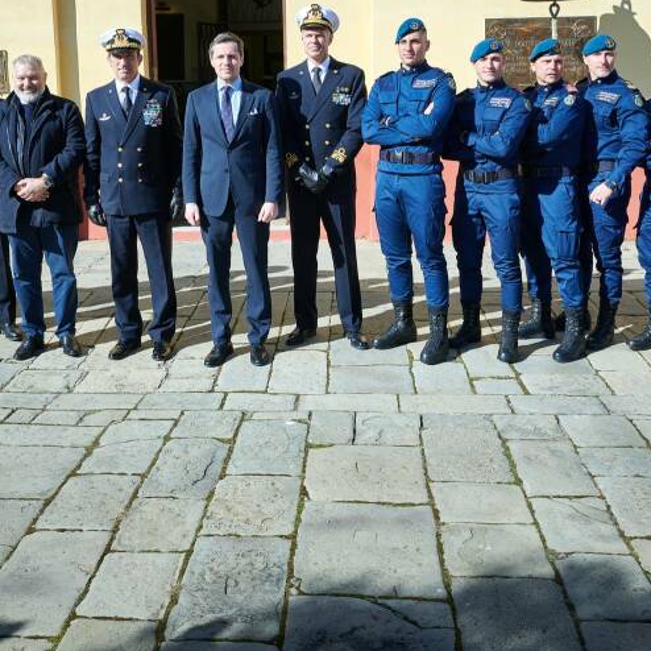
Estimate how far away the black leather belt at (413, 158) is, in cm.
500.4
